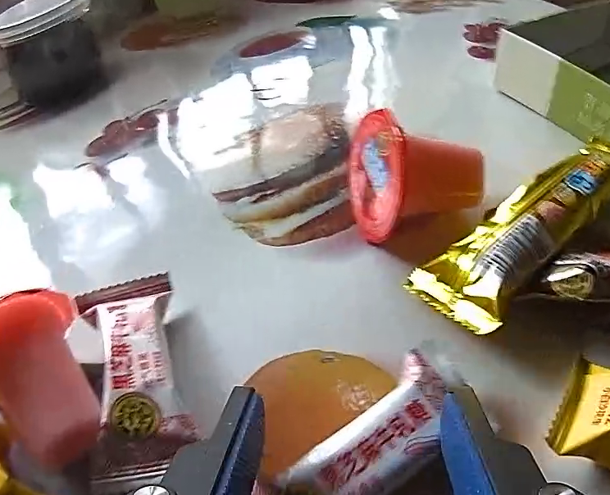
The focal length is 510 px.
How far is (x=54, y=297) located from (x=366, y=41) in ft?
0.81

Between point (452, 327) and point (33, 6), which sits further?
point (33, 6)

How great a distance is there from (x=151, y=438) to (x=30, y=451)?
1.43 inches

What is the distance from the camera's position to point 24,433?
0.12 meters

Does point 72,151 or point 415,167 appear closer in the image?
point 415,167

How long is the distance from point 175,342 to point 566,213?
142 mm

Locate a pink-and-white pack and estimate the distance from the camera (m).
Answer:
[361,453], 0.113 m

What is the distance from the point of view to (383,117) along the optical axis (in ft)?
0.55

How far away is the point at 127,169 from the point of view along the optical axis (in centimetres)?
22.8

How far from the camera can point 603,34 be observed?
0.29m

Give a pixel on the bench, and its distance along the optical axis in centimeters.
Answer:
(205,183), 21.6 centimeters

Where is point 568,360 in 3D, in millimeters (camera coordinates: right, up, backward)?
(86, -36, -146)

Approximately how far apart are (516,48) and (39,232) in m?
0.25

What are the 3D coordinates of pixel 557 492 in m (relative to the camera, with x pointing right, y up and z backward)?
(0.043, -0.042, -0.072)

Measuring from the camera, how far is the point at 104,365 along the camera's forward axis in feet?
0.44

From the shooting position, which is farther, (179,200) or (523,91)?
(523,91)

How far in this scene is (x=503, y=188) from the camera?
201 millimetres

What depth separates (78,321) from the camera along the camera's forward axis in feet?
0.56

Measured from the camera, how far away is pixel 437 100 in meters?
0.25
